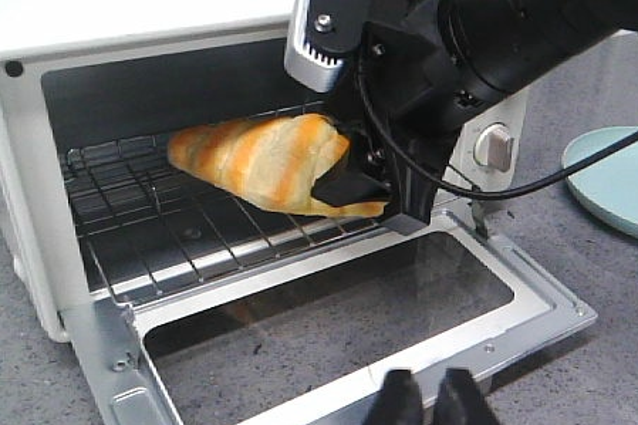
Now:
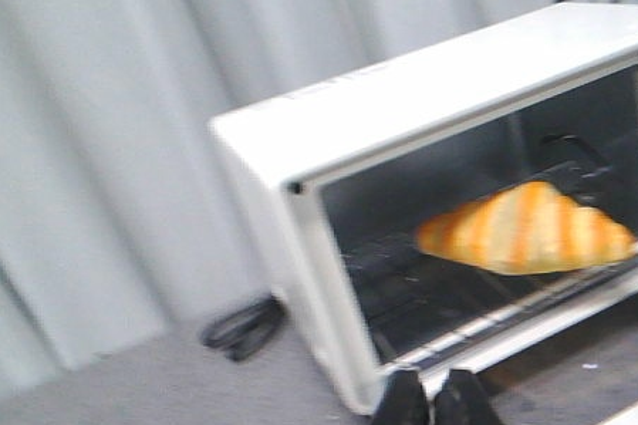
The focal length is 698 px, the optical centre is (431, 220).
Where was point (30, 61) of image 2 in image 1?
out of view
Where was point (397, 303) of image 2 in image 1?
[132, 214]
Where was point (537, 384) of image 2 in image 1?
[273, 325]
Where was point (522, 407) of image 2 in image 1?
[251, 348]
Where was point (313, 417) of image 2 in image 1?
[3, 330]
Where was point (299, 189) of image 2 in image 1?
[16, 71]
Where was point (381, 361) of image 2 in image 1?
[98, 282]
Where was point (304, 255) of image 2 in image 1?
[8, 151]
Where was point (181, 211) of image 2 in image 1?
out of view
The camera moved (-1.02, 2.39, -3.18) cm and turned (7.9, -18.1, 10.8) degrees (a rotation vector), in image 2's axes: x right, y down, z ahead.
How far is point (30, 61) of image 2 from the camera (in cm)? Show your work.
In image 1: out of view, so can't triangulate
Depth: about 58.2 cm
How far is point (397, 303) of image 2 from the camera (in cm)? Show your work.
In image 1: (132, 214)
Lens distortion: small
With the camera's turn undone = (132, 214) rotated by (-7.9, 18.1, -10.8) degrees = (378, 340)
Disparity in y = 340 - 303 = 37 px
Pixels from centre = 340 - 220 = 120 px
Depth = (focal length * move down - pixels from centre * move ahead) / disparity = (698 * 2.39 - 120 * (-3.18)) / 37 = (1668.22 - (-381.6)) / 37 = 2049.82 / 37 = 55.4 cm
